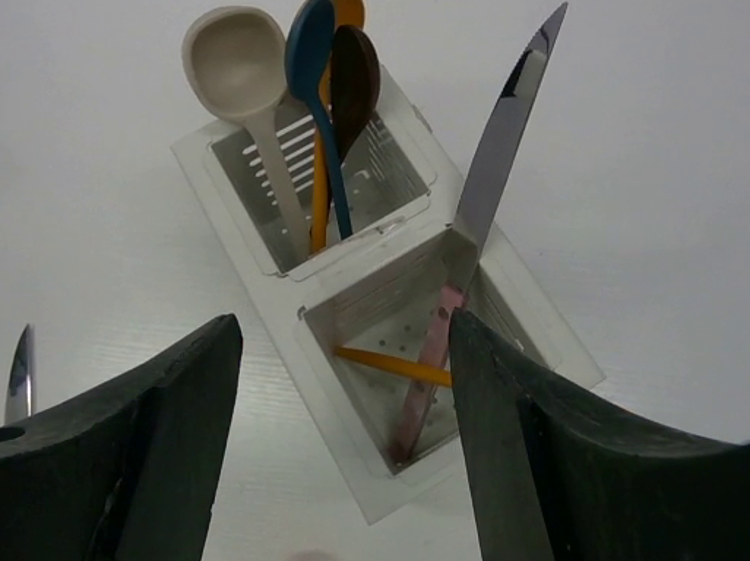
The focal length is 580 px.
Is the arm lined up on the silver knife seen at 499,143, give or take 3 centimetres? Answer yes or no. Answer: no
Is the blue spoon to the gripper's left or to its right? Answer: left
